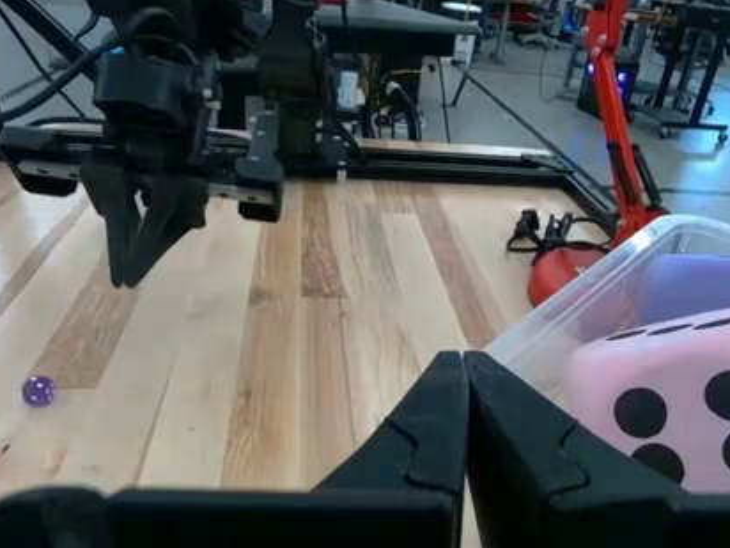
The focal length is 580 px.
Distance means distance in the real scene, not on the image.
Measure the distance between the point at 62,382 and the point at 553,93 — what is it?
17.099 feet

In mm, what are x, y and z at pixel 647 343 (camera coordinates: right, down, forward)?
(100, 25, 197)

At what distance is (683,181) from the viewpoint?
3.311 metres

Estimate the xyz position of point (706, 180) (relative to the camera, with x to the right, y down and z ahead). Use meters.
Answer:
(2.097, -0.578, 3.382)

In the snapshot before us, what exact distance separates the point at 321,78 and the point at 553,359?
0.539 m

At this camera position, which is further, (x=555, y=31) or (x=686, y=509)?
(x=555, y=31)

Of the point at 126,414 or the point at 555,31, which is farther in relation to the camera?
the point at 555,31

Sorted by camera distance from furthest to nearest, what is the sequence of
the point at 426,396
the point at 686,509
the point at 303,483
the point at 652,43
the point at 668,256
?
the point at 652,43 → the point at 303,483 → the point at 668,256 → the point at 426,396 → the point at 686,509

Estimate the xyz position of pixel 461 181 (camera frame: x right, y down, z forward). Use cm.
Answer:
(13.2, -12.5, 77.6)

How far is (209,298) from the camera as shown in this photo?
48.9cm

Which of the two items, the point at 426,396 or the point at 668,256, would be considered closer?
the point at 426,396

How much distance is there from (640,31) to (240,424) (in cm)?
535.8

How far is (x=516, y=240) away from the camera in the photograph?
2.053 ft

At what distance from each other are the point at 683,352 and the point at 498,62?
574.8 centimetres

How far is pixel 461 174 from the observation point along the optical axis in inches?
30.47

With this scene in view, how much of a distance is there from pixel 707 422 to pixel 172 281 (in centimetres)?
43.3

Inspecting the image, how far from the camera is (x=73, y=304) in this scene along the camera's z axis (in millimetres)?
470

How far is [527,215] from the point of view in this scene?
644 millimetres

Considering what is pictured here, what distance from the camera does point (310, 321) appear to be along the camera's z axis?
0.471 metres

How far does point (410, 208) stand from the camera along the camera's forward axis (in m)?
0.684

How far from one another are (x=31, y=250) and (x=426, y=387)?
54.6cm

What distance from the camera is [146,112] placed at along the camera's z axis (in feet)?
1.199

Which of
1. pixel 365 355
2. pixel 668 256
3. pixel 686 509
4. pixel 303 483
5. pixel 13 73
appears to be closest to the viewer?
pixel 686 509
